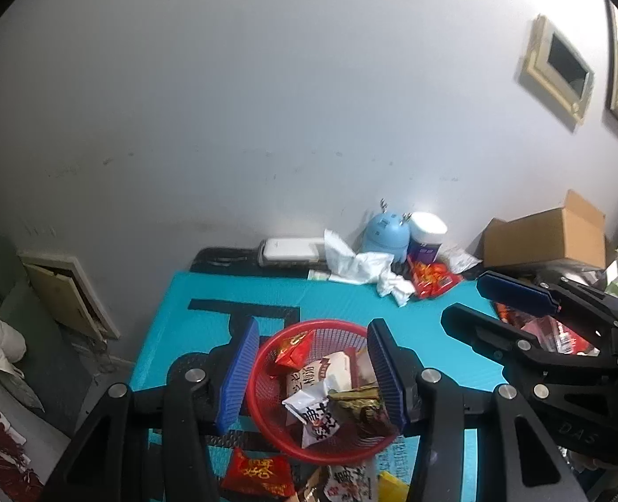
Question: Camera distance of the spot at (112,274) (meters)? A rough figure will do. Leave out the unit.
Answer: 0.59

Question: Estimate the distance from the camera to the spot at (300,125). (in meters) A rough figure will do. Leave out the unit.
Answer: 0.40

Question: how far away is the spot at (348,317) from the spot at (442,68)
(in meters) A rough figure will do. Leave out the unit.
Answer: 0.44

Question: Compute the depth of the spot at (442,68) in camera coordinates. (in meters) A rough figure will do. Leave out the unit.
Answer: 0.33

